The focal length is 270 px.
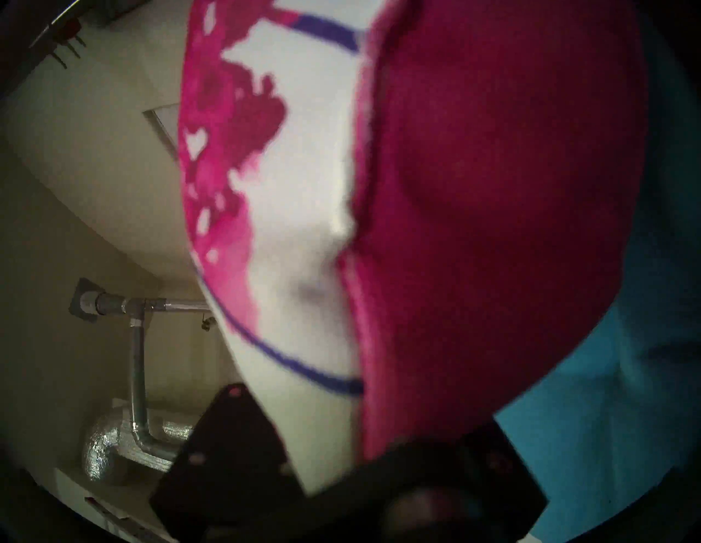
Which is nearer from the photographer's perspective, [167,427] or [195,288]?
[167,427]

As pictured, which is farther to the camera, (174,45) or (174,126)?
(174,126)

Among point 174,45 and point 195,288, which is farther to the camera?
point 195,288

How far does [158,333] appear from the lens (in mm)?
2213

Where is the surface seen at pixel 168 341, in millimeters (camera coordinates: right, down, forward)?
(-1588, 631, 2182)

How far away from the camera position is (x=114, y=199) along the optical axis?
1.40m

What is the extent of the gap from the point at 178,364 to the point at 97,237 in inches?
47.42

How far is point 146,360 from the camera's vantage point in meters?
2.11

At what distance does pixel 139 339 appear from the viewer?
1525 mm

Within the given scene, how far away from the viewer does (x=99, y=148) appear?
1.06 metres

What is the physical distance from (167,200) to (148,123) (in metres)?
0.54

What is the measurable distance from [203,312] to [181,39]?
1.74 metres

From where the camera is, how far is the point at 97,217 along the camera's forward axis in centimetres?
155.0

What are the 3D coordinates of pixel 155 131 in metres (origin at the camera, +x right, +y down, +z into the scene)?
(-0.840, -0.605, 1.016)

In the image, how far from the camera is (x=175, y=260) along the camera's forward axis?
205.8 centimetres

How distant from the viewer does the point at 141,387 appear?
4.659ft

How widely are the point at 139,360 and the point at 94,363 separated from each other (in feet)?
2.17
